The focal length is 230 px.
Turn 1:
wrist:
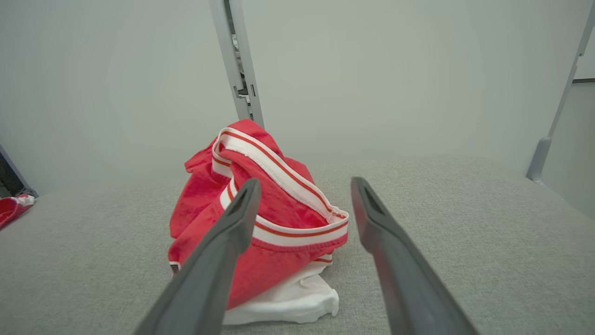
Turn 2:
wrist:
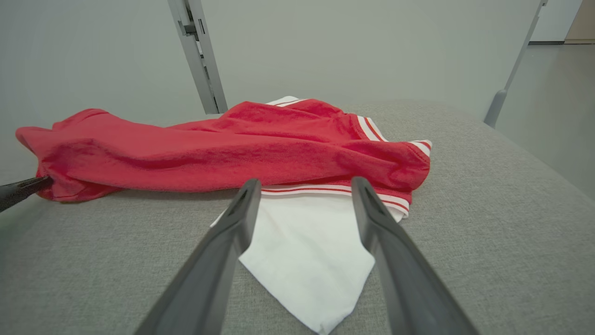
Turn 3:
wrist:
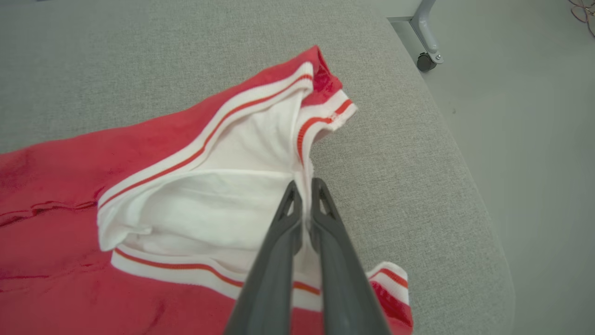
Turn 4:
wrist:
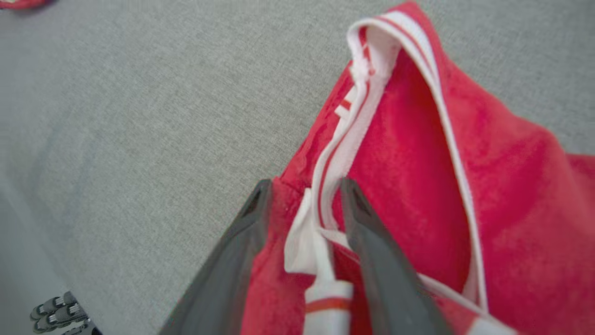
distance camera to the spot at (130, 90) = 16.9 cm
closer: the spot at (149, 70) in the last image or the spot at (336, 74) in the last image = the spot at (336, 74) in the last image
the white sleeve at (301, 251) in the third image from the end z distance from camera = 18.2 cm
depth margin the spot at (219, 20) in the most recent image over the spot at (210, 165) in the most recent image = 2.2 cm
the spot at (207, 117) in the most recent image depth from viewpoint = 14.8 cm
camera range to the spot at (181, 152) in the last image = 14.9 cm
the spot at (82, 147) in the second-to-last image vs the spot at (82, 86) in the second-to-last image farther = the spot at (82, 86) in the second-to-last image
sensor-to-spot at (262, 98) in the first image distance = 71.2 cm
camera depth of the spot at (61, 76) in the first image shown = 71.2 cm
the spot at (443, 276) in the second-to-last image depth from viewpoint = 18.6 cm
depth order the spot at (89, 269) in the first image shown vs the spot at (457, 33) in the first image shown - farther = the spot at (457, 33) in the first image shown
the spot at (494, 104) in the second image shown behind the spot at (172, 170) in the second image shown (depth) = 58.1 cm
